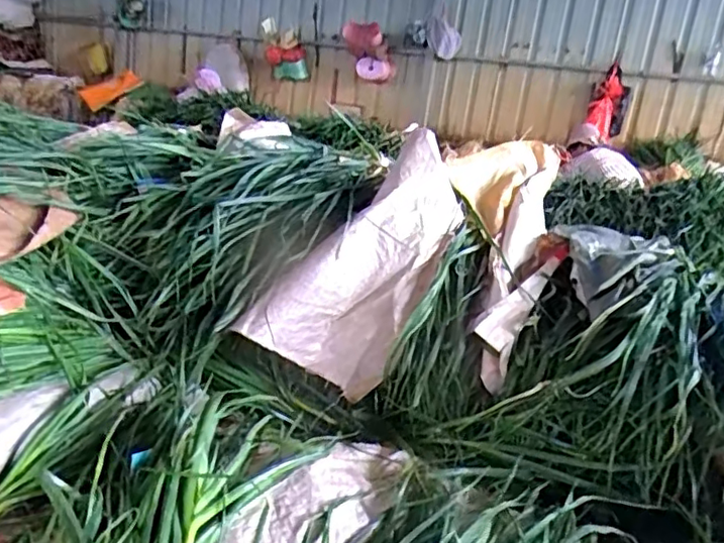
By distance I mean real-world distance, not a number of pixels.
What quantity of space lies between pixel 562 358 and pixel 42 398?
75.6 centimetres

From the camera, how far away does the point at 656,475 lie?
32.78 inches

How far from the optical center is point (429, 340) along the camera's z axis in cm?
102.5

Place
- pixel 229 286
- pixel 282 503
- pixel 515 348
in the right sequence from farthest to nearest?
pixel 229 286 → pixel 515 348 → pixel 282 503

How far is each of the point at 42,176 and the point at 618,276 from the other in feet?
3.284

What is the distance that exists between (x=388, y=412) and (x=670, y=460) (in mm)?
428

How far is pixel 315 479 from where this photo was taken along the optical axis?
2.383 ft

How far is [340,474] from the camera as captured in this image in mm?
756

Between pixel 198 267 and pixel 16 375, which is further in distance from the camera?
pixel 198 267

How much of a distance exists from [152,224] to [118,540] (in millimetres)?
716

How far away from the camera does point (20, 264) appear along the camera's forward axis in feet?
3.229

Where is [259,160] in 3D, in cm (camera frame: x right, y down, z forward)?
(-21.3, -22.8, 124.6)

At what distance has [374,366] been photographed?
1057 mm

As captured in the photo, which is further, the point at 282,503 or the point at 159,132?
the point at 159,132

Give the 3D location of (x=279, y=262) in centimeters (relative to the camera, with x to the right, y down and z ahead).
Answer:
(-14.5, -1.5, 106.0)

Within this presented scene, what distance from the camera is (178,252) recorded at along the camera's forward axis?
1120 millimetres

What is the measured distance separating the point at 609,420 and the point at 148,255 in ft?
2.745

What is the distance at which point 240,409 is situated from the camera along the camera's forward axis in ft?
3.243

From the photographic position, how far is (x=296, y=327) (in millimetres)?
1037

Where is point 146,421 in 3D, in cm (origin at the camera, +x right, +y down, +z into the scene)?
(-32.4, 22.6, 90.9)

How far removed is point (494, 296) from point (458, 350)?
11.1 cm

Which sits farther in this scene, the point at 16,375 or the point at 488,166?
the point at 488,166

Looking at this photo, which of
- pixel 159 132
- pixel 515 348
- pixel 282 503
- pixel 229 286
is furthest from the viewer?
pixel 159 132
